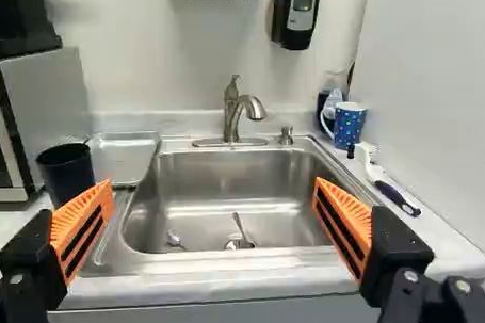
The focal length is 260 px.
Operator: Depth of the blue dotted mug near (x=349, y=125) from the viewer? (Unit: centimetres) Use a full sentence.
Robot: The camera is separated from the blue dotted mug near (x=349, y=125) by 80.6 cm.
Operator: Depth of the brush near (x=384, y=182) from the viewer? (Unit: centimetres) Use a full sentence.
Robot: The brush near (x=384, y=182) sits 62.4 cm from the camera.
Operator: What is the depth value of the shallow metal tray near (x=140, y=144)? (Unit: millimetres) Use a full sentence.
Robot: Along the camera's viewing axis, the shallow metal tray near (x=140, y=144) is 872 mm out.
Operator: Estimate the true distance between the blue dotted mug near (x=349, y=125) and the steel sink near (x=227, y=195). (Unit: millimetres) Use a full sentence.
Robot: The segment joining the blue dotted mug near (x=349, y=125) and the steel sink near (x=227, y=195) has a length of 458 mm.
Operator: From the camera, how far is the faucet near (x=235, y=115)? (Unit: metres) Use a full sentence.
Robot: The faucet near (x=235, y=115) has a depth from the camera of 0.799 m.
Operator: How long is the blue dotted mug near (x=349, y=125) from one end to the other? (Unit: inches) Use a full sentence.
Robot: The object referred to as the blue dotted mug near (x=349, y=125) is roughly 6.1 in long.
